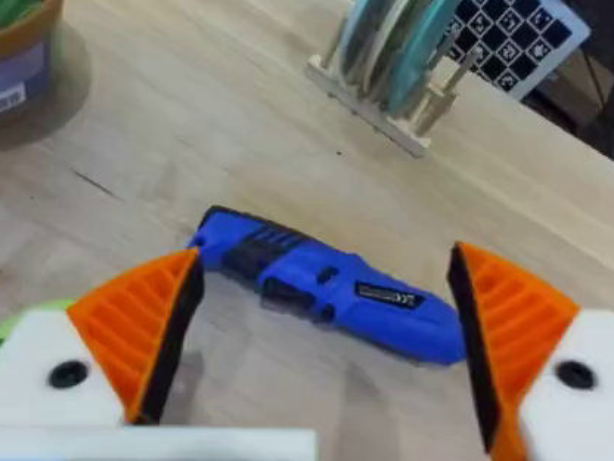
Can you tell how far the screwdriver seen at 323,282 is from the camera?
35 cm or so.
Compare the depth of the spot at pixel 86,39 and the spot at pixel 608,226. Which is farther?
The spot at pixel 608,226 is farther.
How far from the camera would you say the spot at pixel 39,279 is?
Roughly 33 cm.
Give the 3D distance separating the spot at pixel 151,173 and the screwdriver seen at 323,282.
Around 15 cm, point to point.
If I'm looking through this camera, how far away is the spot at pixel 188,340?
Looks like 34 cm.
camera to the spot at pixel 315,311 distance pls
The spot at pixel 315,311 sits about 36 cm away.
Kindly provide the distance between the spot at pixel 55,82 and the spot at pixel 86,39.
They're about 5 cm apart.
